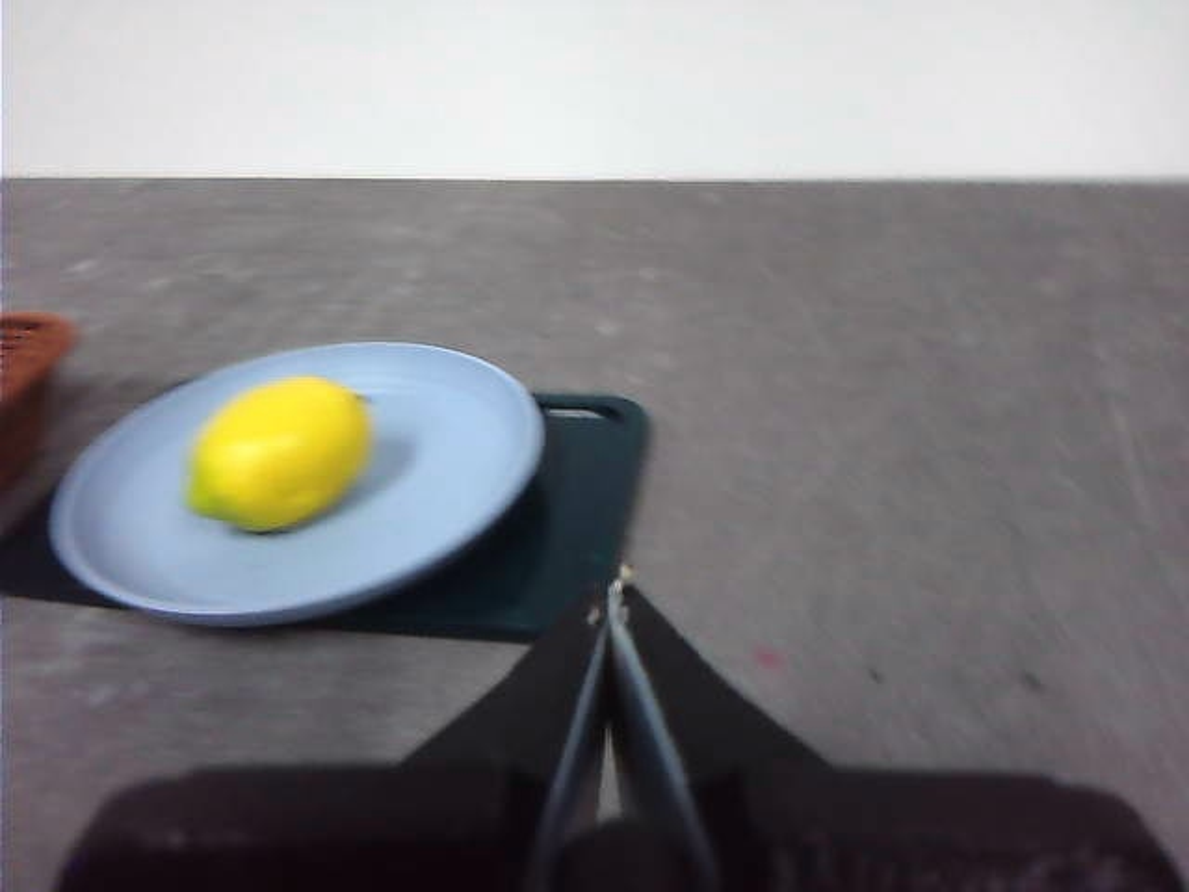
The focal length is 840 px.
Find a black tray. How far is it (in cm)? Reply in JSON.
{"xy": [554, 549], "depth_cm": 34.7}
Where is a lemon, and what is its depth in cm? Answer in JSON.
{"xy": [283, 450], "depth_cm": 33.1}
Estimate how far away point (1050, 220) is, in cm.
61.2
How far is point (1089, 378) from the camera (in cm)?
43.8
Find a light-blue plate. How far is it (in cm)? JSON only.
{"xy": [456, 422], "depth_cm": 40.8}
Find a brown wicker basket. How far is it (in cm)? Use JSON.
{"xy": [34, 339], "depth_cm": 40.8}
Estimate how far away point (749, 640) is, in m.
0.309
